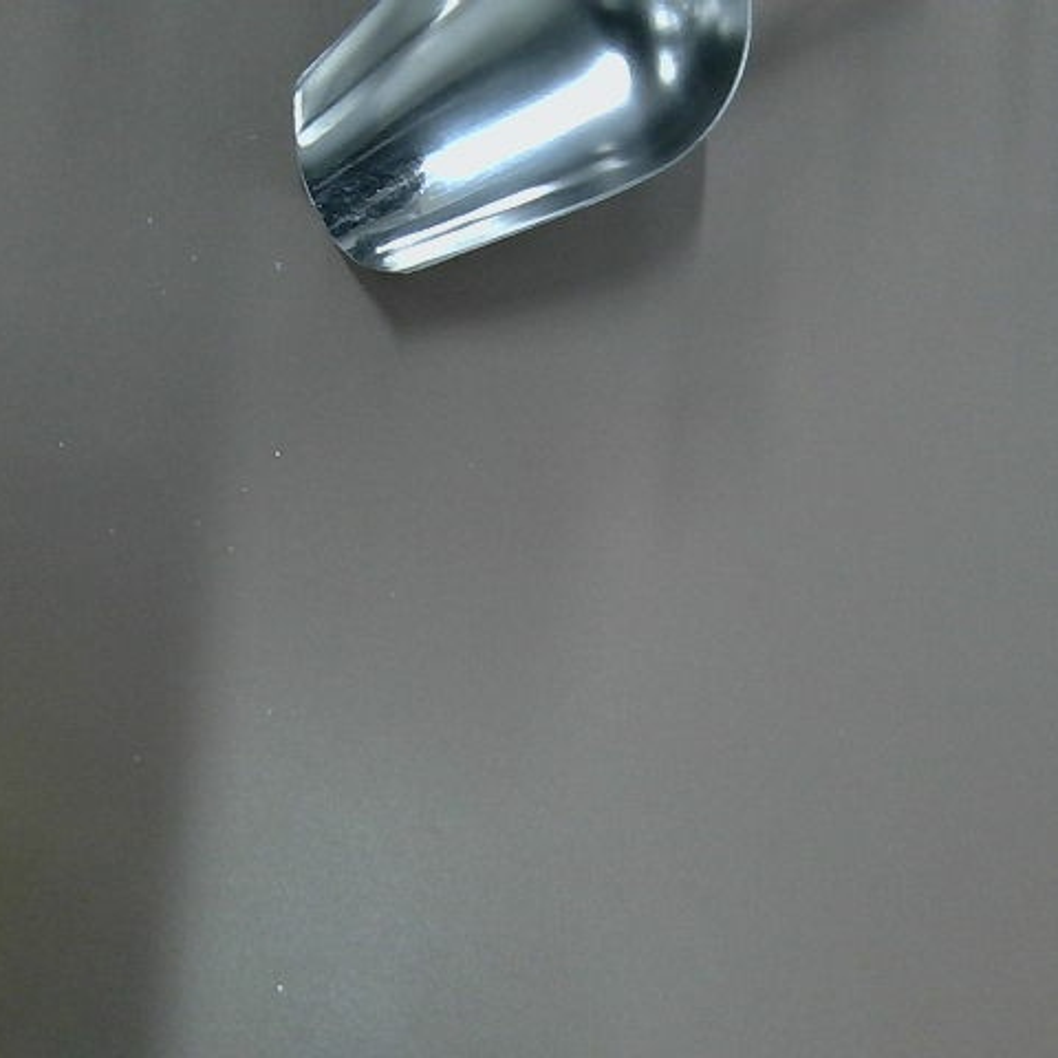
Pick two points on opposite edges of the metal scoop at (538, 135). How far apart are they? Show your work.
Real size ≈ 12.7 cm
Edges: (296, 135), (702, 135)
Size in pixels = 702 − 296 = 406 px
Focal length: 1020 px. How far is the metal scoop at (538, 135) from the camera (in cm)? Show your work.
Distance from the camera = focal length × real size / size in pixels = 1020 × 12.7 / 406 = 31.9 cm
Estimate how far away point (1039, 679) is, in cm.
36.0
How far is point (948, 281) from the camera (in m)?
0.353
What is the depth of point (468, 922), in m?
0.348
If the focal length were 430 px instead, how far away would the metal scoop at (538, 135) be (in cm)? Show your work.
Distance from the camera = focal length × real size / size in pixels = 430 × 12.7 / 406 = 13.5 cm
